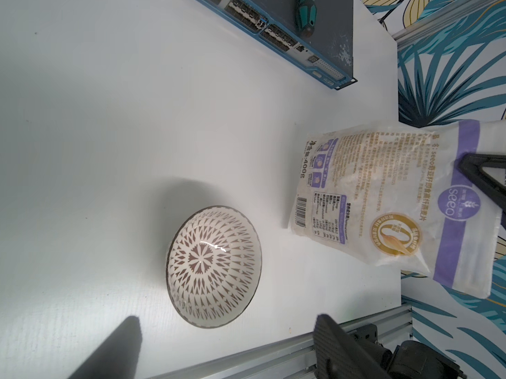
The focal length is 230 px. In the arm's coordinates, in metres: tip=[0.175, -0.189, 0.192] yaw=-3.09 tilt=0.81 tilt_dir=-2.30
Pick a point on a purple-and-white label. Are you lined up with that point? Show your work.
Purple-and-white label: pixel (460, 199)
Going straight down, the gripper lands at: (123, 256)
Offset right in the image ≈ 0.239 m
Offset up in the image ≈ 0.053 m
Image right, in the arm's axes = (cos(yaw), sin(yaw)) = (cos(-3.09), sin(-3.09)) = (-0.999, -0.052)
Image up, in the arm's axes = (-sin(yaw), cos(yaw)) = (0.052, -0.999)
Move = offset right * image right + offset up * image up = 0.239 * (-0.999, -0.052) + 0.053 * (0.052, -0.999) = (-0.236, -0.065) m
Target = tip + move = (0.175, -0.189) + (-0.236, -0.065) = (-0.061, -0.254) m
Distance to move = sqrt((-0.236)^2 + (-0.065)^2) = 0.245 m
Lined up (within 0.02 m)? 0.245 >= 0.02, so no
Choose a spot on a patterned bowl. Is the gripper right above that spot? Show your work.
Patterned bowl: pixel (214, 255)
Going straight down, the gripper lands at: (123, 256)
Offset right in the image ≈ 0.101 m
Offset up in the image ≈ -0.007 m
Image right, in the arm's axes = (cos(yaw), sin(yaw)) = (cos(-3.09), sin(-3.09)) = (-0.999, -0.052)
Image up, in the arm's axes = (-sin(yaw), cos(yaw)) = (0.052, -0.999)
Move = offset right * image right + offset up * image up = 0.101 * (-0.999, -0.052) + (-0.007) * (0.052, -0.999) = (-0.101, 0.002) m
Target = tip + move = (0.175, -0.189) + (-0.101, 0.002) = (0.074, -0.187) m
Distance to move = sqrt((-0.101)^2 + 0.002^2) = 0.101 m
Lined up (within 0.02 m)? 0.101 >= 0.02, so no
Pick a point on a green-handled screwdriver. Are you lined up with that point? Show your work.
Green-handled screwdriver: pixel (306, 12)
Going straight down, the gripper lands at: (123, 256)
Offset right in the image ≈ 0.222 m
Offset up in the image ≈ 0.310 m
Image right, in the arm's axes = (cos(yaw), sin(yaw)) = (cos(-3.09), sin(-3.09)) = (-0.999, -0.052)
Image up, in the arm's axes = (-sin(yaw), cos(yaw)) = (0.052, -0.999)
Move = offset right * image right + offset up * image up = 0.222 * (-0.999, -0.052) + 0.310 * (0.052, -0.999) = (-0.206, -0.321) m
Target = tip + move = (0.175, -0.189) + (-0.206, -0.321) = (-0.031, -0.510) m
Distance to move = sqrt((-0.206)^2 + (-0.321)^2) = 0.381 m
Lined up (within 0.02 m)? 0.381 >= 0.02, so no
